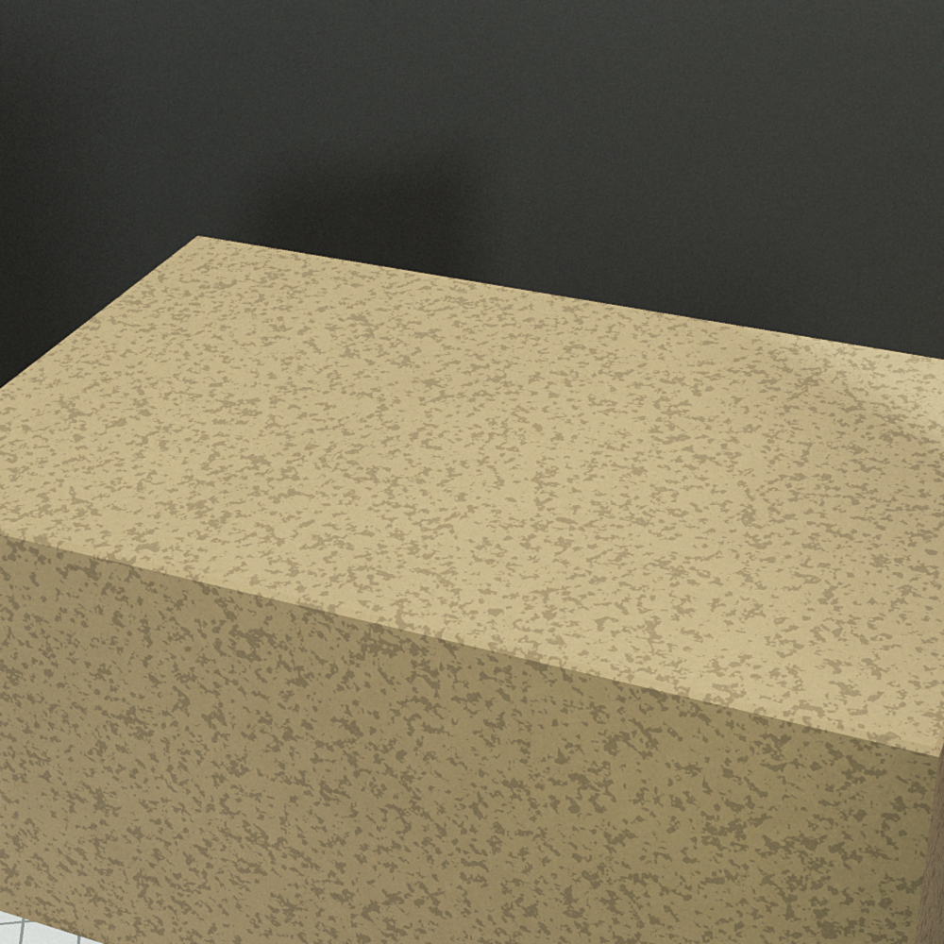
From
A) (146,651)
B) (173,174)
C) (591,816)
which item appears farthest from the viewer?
(173,174)

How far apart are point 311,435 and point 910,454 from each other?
101 mm

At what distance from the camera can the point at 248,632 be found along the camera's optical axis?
29.8 centimetres

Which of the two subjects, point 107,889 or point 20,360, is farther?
point 20,360

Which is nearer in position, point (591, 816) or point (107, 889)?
point (591, 816)

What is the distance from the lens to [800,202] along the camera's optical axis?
0.770 metres

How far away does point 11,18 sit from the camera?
0.698 m

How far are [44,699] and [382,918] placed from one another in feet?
0.221

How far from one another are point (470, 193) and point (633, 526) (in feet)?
1.517

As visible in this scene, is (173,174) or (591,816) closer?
(591,816)

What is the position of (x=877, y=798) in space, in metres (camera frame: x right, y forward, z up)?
(0.056, 0.265, -0.045)

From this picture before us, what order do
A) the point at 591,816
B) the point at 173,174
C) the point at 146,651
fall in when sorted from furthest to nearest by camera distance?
the point at 173,174 → the point at 146,651 → the point at 591,816

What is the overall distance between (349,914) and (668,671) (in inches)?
3.21

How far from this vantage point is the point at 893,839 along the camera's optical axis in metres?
0.267

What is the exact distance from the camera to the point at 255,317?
371 mm

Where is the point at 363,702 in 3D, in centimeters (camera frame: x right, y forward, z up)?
(-1.6, 29.5, -3.5)

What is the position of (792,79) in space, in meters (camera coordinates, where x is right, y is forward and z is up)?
(0.123, 0.742, 0.151)

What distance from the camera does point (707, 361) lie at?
35.2cm

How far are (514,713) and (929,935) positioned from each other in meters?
0.074

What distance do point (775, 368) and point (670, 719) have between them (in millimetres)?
97

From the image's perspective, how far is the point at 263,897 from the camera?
1.075 feet

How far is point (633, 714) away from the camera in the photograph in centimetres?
27.5

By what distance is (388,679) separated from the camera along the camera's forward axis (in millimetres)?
291
